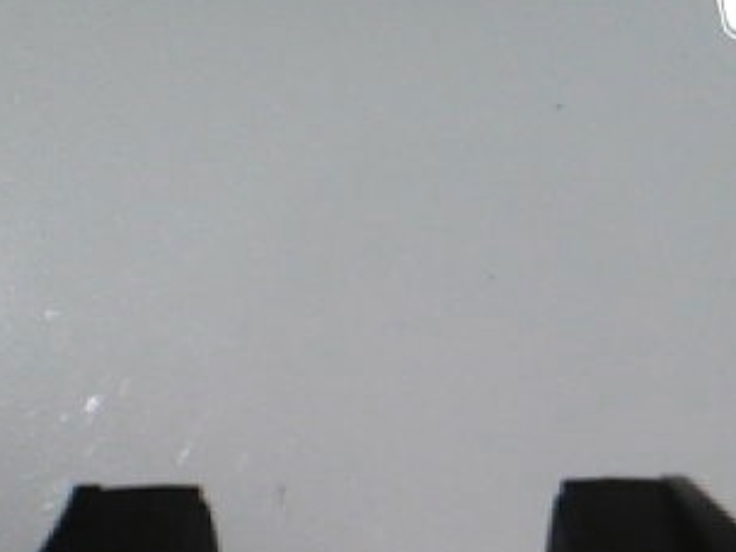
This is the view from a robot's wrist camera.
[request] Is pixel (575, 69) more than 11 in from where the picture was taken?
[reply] Yes.
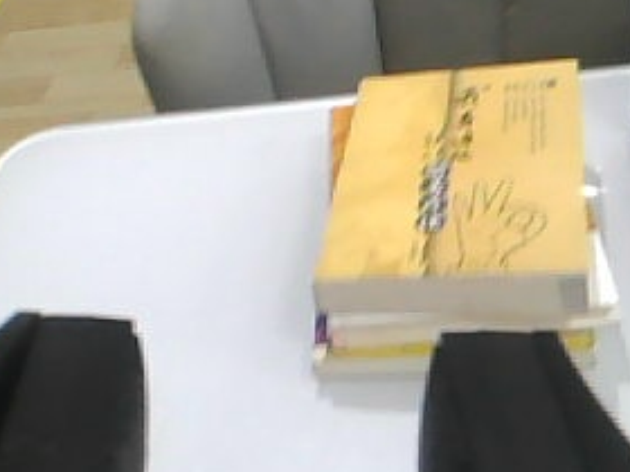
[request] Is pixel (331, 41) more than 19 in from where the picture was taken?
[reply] Yes.
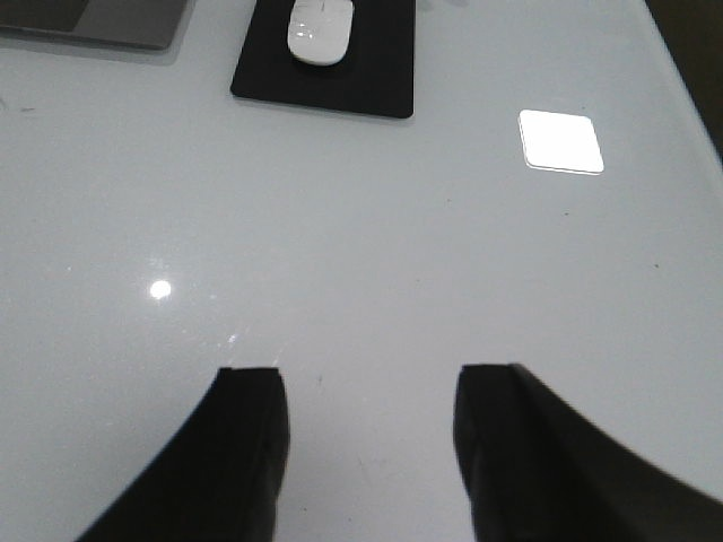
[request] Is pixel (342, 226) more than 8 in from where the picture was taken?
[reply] Yes.
